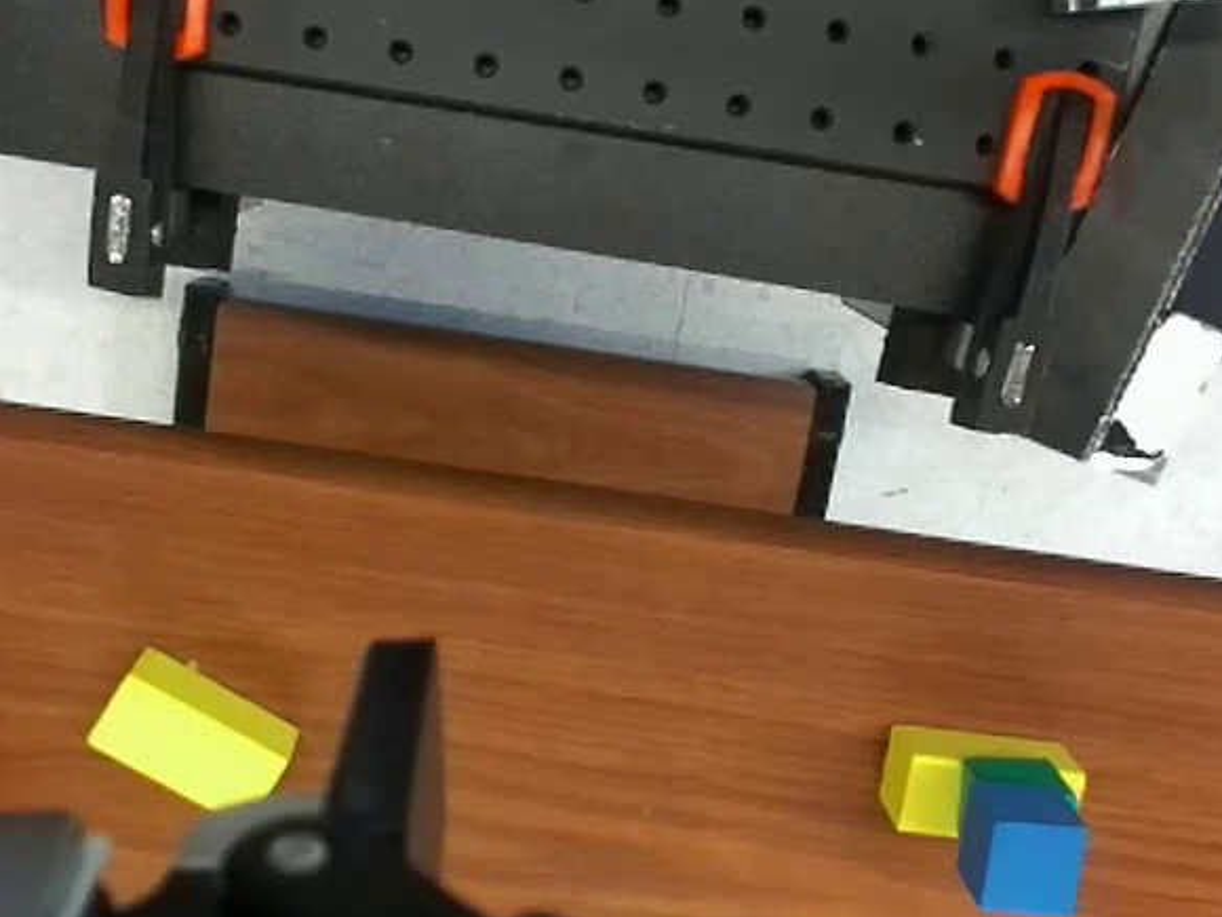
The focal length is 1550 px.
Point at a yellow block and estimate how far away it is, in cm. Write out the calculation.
Location: (194, 728)
Endpoints: (164, 790), (224, 688)
Span in the image = √((224 - 164)² + (790 - 688)²) = 118 px
True span ≈ 3.7 cm
Depth = focal length · true span / span in the image = 1550 · 3.7 / 118 = 48.6 cm
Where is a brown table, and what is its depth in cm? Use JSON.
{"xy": [649, 686], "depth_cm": 53.5}
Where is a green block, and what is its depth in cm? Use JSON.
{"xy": [1025, 774], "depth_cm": 49.4}
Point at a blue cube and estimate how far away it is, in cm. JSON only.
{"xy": [1025, 865], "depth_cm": 45.7}
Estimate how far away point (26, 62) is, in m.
0.479
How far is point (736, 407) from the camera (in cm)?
116.5
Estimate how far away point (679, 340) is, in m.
1.221
